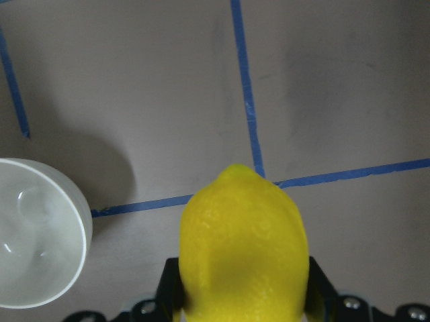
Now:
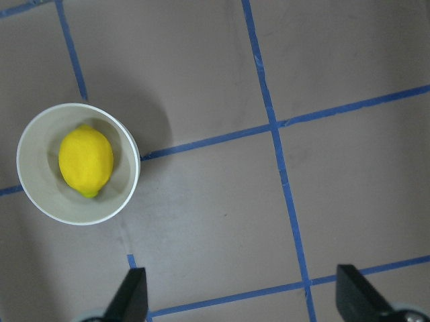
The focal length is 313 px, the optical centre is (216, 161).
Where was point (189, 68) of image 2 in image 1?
[163, 110]
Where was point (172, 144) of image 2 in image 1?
[136, 200]
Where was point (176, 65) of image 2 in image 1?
[146, 105]
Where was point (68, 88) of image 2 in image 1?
[5, 121]
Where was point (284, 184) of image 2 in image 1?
hidden
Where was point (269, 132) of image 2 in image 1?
hidden
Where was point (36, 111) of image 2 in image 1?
out of view
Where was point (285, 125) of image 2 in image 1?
hidden
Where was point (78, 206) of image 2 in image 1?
[13, 273]
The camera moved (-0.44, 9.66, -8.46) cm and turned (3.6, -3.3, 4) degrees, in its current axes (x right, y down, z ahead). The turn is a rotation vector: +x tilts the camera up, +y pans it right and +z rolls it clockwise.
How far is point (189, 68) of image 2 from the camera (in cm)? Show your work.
Same point in image 1: (163, 110)
Lens distortion: small
Corrected for the turn = (163, 110) rotated by (-3.6, 3.3, -4) degrees = (179, 133)
Shift in y = 133 − 68 = 65 px
Pixels from centre = 133 − 161 = -28 px
Depth = (focal length × move down − pixels from centre × move ahead) ÷ shift = (313 × 9.66 − (-28) × (-8.46)) ÷ 65 = (3023.58 − 236.88) ÷ 65 = 2786.7 ÷ 65 = 42.9 cm
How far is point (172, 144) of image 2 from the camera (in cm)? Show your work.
Same point in image 1: (136, 200)
Lens distortion: small
Corrected for the turn = (136, 200) rotated by (-3.6, 3.3, -4) degrees = (158, 224)
Shift in y = 224 − 144 = 80 px
Pixels from centre = 224 − 161 = 63 px
Depth = (focal length × move down − pixels from centre × move ahead) ÷ shift = (313 × 9.66 − 63 × (-8.46)) ÷ 80 = (3023.58 − (-532.98)) ÷ 80 = 3556.56 ÷ 80 = 44.5 cm
